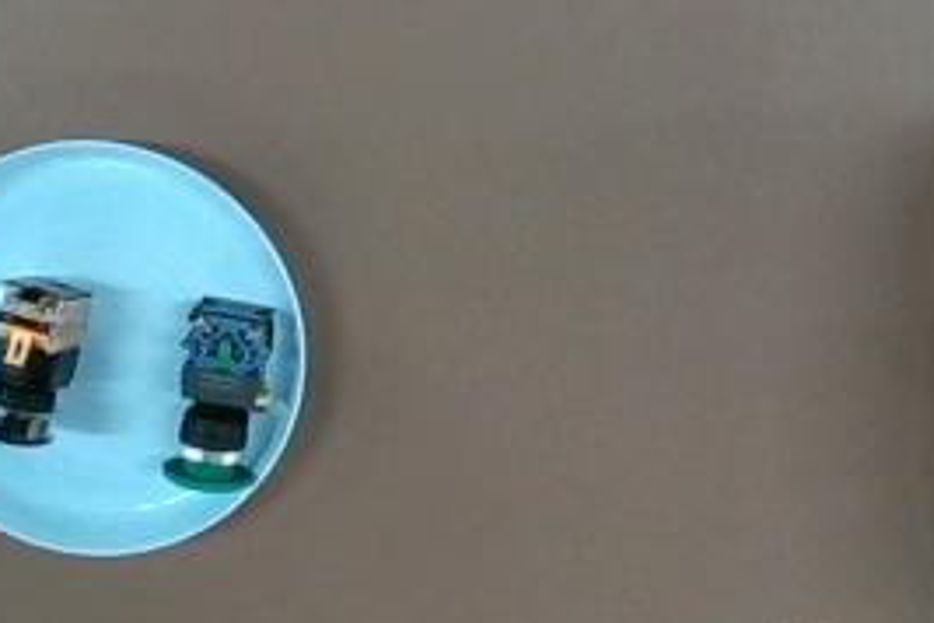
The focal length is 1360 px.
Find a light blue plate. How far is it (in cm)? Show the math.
Pixel: (117, 218)
Endpoints: (92, 141), (92, 554)
Span in the image = 554 - 141 = 413 px
True span ~ 18.4 cm
Depth = focal length * true span / span in the image = 1360 * 18.4 / 413 = 60.6 cm
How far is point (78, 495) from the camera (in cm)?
61.3
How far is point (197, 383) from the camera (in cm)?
57.4
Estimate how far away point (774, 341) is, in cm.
59.8
